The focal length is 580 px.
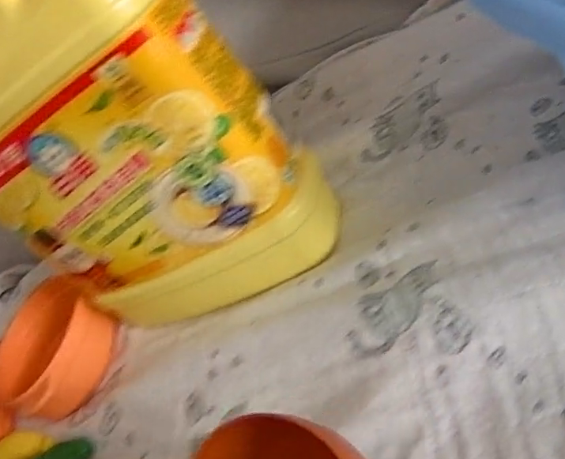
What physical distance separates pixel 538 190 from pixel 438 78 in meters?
0.10

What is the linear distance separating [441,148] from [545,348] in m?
0.13

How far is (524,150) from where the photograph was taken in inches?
10.15

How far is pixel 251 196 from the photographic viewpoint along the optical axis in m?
0.26

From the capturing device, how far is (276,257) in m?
0.28

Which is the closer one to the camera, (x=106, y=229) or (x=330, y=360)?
(x=330, y=360)

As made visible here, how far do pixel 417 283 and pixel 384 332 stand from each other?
0.03m

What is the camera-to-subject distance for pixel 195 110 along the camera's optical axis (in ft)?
0.76

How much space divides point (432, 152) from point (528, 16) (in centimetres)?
13.4

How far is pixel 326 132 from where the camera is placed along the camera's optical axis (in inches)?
12.84

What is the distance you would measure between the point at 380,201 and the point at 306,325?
0.07m

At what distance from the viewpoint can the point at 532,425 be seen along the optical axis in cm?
17.9

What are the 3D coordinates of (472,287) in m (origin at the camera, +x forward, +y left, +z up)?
(0.226, -0.076, -0.022)

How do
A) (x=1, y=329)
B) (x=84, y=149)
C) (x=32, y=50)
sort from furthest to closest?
(x=1, y=329)
(x=84, y=149)
(x=32, y=50)

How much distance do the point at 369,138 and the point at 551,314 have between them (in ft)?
0.48

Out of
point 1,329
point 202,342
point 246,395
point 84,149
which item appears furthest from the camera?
point 1,329

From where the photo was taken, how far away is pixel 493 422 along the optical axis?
188mm

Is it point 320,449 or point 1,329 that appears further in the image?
point 1,329

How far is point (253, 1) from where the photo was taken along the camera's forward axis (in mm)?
353

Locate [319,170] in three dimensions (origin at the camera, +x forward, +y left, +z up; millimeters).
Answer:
(301, -18, 30)

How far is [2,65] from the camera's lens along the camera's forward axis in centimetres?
21.2

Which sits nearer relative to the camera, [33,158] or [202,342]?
[33,158]

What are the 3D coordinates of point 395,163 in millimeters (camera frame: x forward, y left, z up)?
(301, -58, 35)
